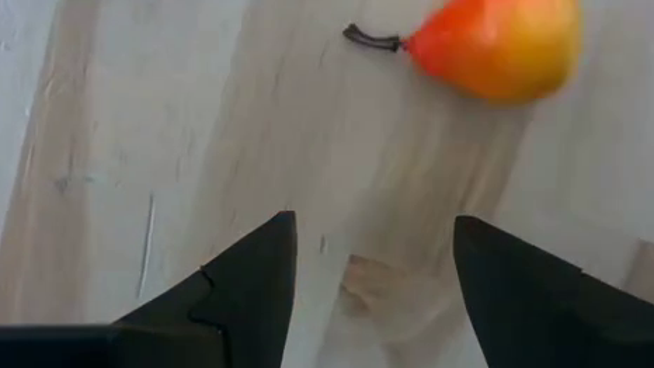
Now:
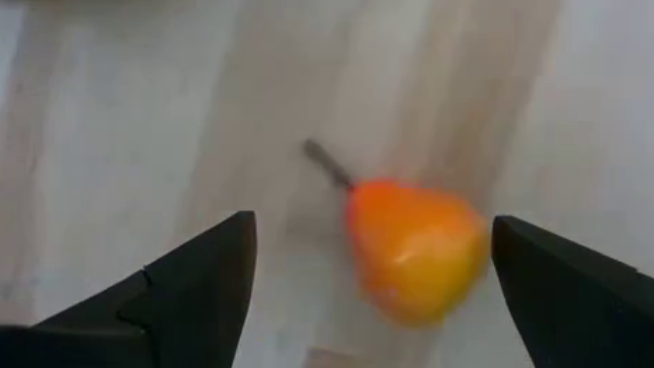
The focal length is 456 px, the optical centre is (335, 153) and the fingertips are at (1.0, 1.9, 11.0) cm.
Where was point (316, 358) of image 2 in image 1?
[357, 265]
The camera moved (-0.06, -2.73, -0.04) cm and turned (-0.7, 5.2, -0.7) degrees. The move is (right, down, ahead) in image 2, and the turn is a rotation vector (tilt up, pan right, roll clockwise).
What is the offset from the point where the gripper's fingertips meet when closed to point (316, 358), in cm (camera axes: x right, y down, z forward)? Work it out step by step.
In image 1: (357, 265)
Lens distortion: small
Corrected for the turn = (357, 265) rotated by (0.7, -5.2, 0.7) degrees = (314, 259)
Shift in y = 259 − 358 = -99 px
Pixels from centre = 259 − 153 = 106 px
Depth = (focal length × move down − pixels from centre × move ahead) / shift = (456 × (-2.73) − 106 × (-0.04)) / (-99) = (-1244.88 − (-4.24)) / (-99) = -1240.64 / (-99) = 12.5 cm
Right of the camera = (x − centre x) × depth / focal length = (316 − 335) × 12.5 / 456 = -0.5 cm
Down from the camera = (y − centre y) × depth / focal length = (358 − 153) × 12.5 / 456 = 5.6 cm
From the fingertips = (right, down, depth) − fingertips = (-0.5, 5.6, 12.5) − (1.0, 1.9, 11.0) = (-1.5, 3.7, 1.5) cm
Would closing now pinch that exact spot? no
